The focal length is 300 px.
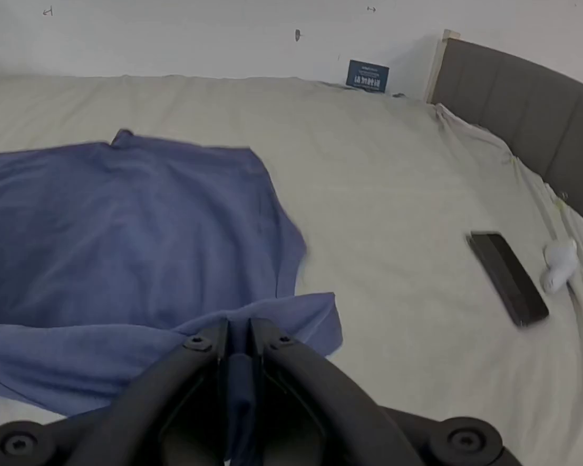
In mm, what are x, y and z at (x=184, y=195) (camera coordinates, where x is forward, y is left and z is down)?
(342, 128, -44)

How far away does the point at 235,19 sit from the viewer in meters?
0.863

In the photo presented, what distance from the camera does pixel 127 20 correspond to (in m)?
0.772

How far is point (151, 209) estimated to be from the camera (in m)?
0.314

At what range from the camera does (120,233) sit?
11.10 inches

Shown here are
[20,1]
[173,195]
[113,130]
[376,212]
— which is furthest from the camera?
[20,1]

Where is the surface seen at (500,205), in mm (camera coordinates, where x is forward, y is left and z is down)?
(499, -409, -39)

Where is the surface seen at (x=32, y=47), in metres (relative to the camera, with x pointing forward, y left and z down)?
(0.711, 1.010, -0.716)

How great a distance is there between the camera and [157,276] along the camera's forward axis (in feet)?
0.841

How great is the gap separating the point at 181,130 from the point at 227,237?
305 millimetres

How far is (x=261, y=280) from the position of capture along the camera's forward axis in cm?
27.1

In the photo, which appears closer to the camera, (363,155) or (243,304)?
(243,304)

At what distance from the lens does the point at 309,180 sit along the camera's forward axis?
1.455 ft

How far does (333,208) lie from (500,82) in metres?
0.793

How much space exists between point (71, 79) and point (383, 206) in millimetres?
1049

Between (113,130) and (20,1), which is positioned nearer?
(113,130)

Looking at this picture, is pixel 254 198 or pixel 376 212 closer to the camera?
pixel 254 198

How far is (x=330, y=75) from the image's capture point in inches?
41.81

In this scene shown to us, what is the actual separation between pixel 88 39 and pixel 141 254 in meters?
1.069

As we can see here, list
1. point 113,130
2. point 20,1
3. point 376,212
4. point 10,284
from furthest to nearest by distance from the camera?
point 20,1
point 113,130
point 376,212
point 10,284

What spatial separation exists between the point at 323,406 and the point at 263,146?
0.485 m

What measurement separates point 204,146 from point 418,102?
0.914 metres

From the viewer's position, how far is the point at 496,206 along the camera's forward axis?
0.493 metres
